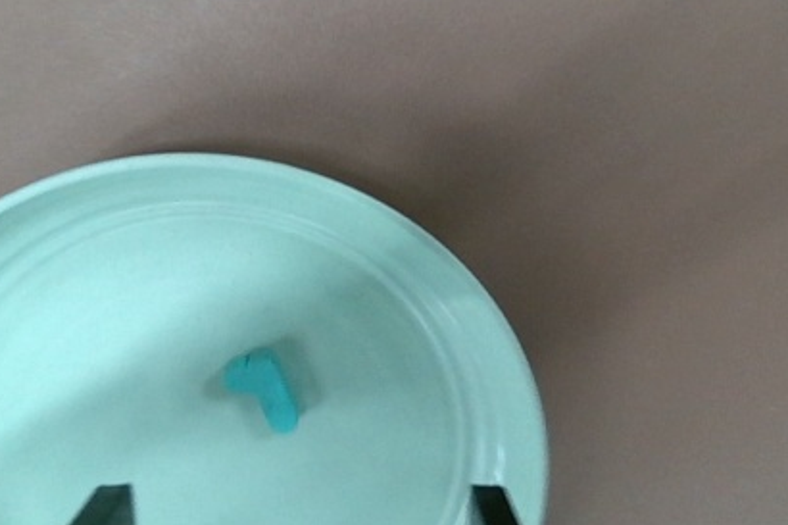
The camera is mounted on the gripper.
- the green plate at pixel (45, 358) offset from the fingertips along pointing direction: 5.3 cm.
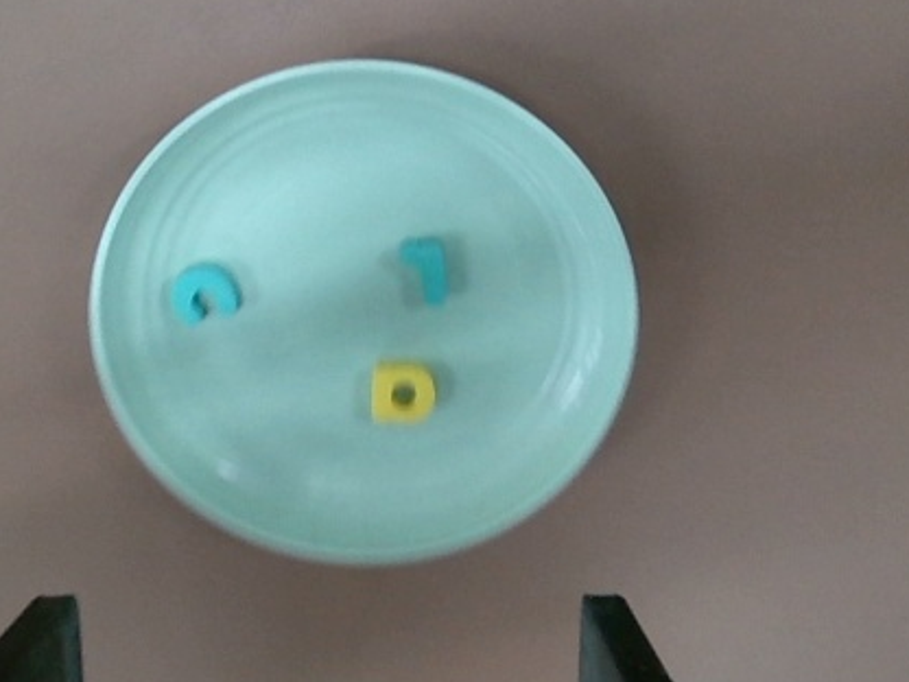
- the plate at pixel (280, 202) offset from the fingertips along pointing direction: 15.2 cm.
